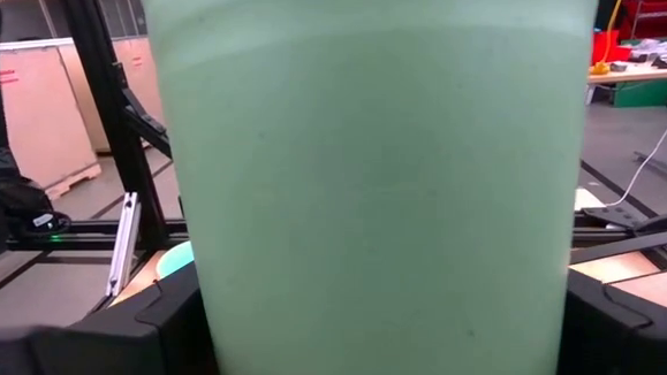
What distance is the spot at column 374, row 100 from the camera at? 4.4 cm.
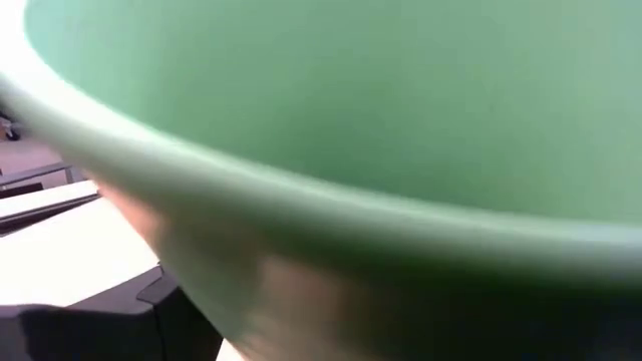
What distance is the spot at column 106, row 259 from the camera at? 17.7 cm.
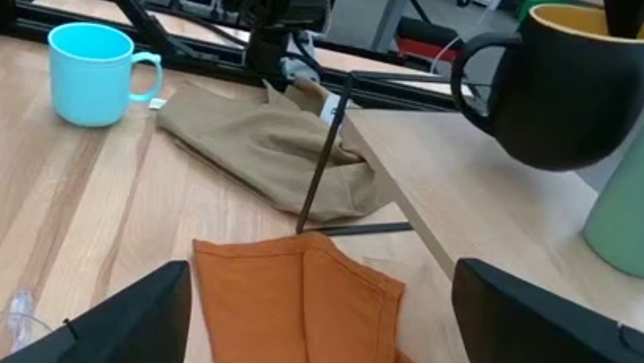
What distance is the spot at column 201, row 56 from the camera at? 70.5 cm.
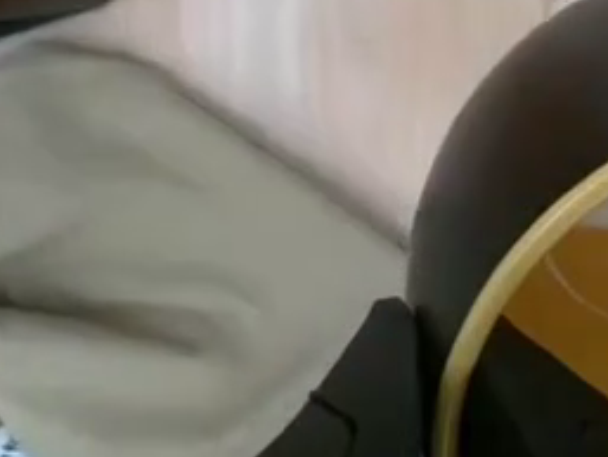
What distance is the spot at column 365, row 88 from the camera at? 30.4 cm.
